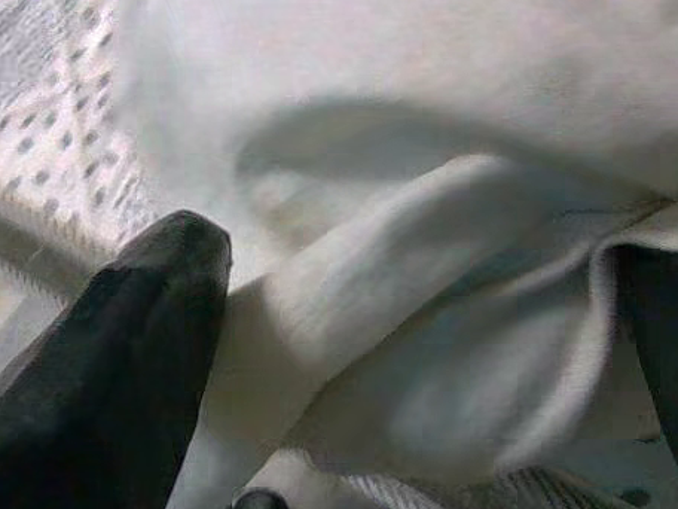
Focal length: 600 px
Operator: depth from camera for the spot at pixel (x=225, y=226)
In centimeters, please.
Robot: ~11.7 cm
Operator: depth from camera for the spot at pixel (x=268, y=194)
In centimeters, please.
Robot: ~10.6 cm
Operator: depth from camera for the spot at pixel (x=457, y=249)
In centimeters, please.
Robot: ~8.6 cm
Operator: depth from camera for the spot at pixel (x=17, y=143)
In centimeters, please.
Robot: ~30.7 cm
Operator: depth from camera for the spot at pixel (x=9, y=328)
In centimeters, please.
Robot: ~86.2 cm
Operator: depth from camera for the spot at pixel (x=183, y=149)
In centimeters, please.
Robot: ~12.4 cm
